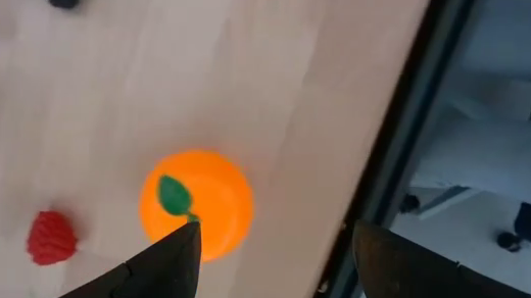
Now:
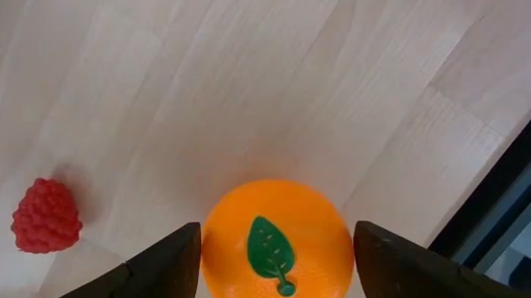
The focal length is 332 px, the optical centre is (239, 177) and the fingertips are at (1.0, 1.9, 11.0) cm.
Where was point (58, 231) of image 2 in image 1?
[60, 246]
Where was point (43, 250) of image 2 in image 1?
[52, 262]
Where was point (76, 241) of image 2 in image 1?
[74, 251]
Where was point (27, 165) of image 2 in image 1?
[29, 206]
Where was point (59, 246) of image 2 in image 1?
[63, 257]
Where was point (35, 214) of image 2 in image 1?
[41, 237]
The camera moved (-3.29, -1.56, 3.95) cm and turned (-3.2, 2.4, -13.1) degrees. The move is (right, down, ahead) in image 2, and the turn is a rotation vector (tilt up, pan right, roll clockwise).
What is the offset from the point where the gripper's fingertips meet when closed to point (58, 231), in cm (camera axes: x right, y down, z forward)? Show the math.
In image 1: (60, 246)
Lens distortion: small
With the camera's turn undone = (60, 246) rotated by (3.2, -2.4, 13.1) degrees = (34, 184)
Shift in y = 184 - 231 = -47 px
Pixels from centre = 184 - 177 = 7 px
Depth = (focal length * move down - pixels from centre * move ahead) / shift = (332 * (-1.56) - 7 * 3.95) / (-47) = (-517.92 - 27.65) / (-47) = -545.57 / (-47) = 11.6 cm
Right of the camera = (x - centre x) * depth / focal length = (58 - 239) * 11.6 / 332 = -6.3 cm
Down from the camera = (y - centre y) * depth / focal length = (231 - 177) * 11.6 / 332 = 1.9 cm
From the fingertips = (right, down, depth) - fingertips = (-6.3, 1.9, 11.6) - (1.0, 1.9, 11.0) = (-7.3, 0.0, 0.6) cm
Between the fingers? no
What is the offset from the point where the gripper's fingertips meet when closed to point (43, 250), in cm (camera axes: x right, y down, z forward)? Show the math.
In image 1: (52, 262)
Lens distortion: small
With the camera's turn undone = (52, 262) rotated by (3.2, -2.4, 13.1) degrees = (22, 198)
Shift in y = 198 - 250 = -52 px
Pixels from centre = 198 - 177 = 21 px
Depth = (focal length * move down - pixels from centre * move ahead) / shift = (332 * (-1.56) - 21 * 3.95) / (-52) = (-517.92 - 82.95) / (-52) = -600.87 / (-52) = 11.6 cm
Right of the camera = (x - centre x) * depth / focal length = (43 - 239) * 11.6 / 332 = -6.8 cm
Down from the camera = (y - centre y) * depth / focal length = (250 - 177) * 11.6 / 332 = 2.6 cm
From the fingertips = (right, down, depth) - fingertips = (-6.8, 2.6, 11.6) - (1.0, 1.9, 11.0) = (-7.8, 0.7, 0.6) cm
Between the fingers? no
